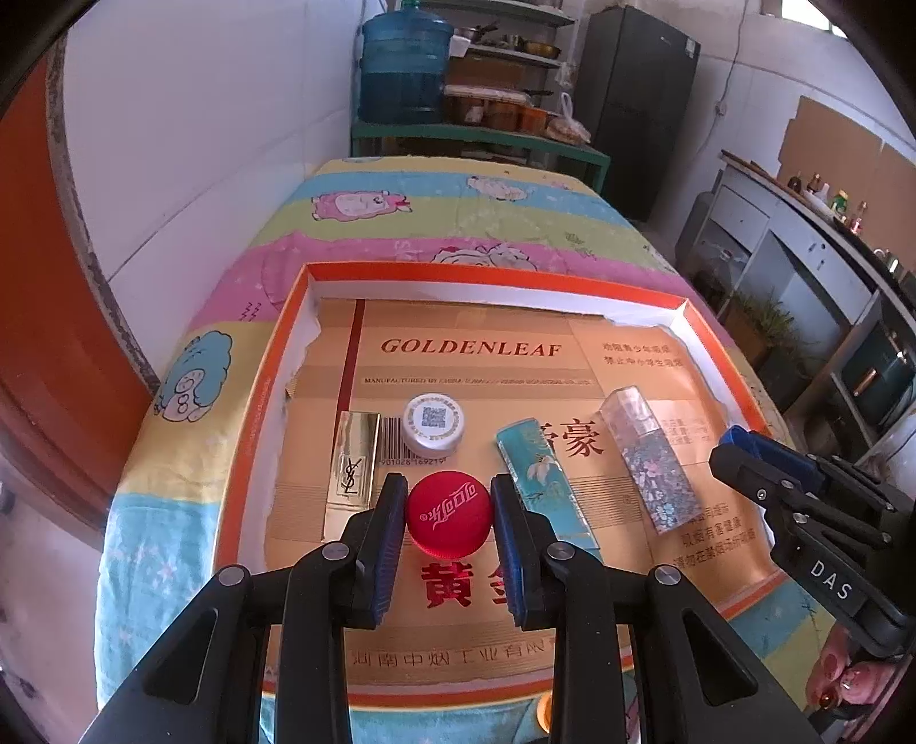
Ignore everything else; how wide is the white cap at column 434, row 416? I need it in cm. 2.8
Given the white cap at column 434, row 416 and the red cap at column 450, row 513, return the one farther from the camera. white cap
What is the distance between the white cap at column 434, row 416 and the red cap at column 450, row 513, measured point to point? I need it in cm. 5.9
